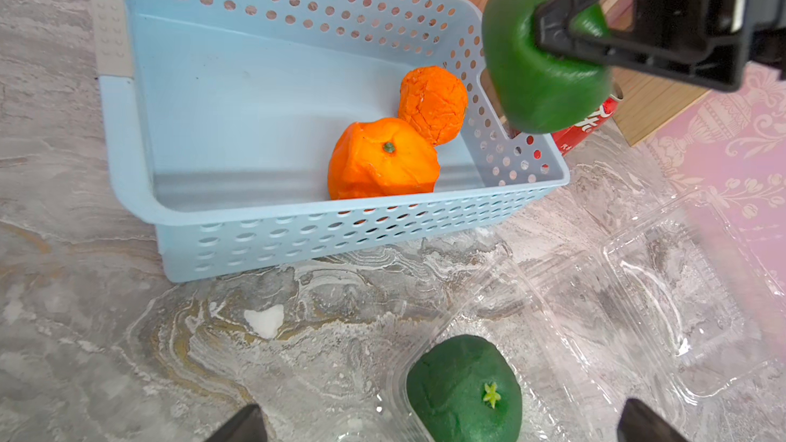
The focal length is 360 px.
Query: My fingers vs the light-blue basket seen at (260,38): how far apart, left to right? A rough figure will do.
Result: left by 15 centimeters
Query: Along the line the hand is pointing, how far ahead of the fingertips does the light-blue basket lie? A rough figure will do.
Result: 27 centimeters
Query: What vertical jog, in the gripper's frame, puts the fingertips in line with the light-blue basket? A rough figure will do.
Result: up by 7 centimeters
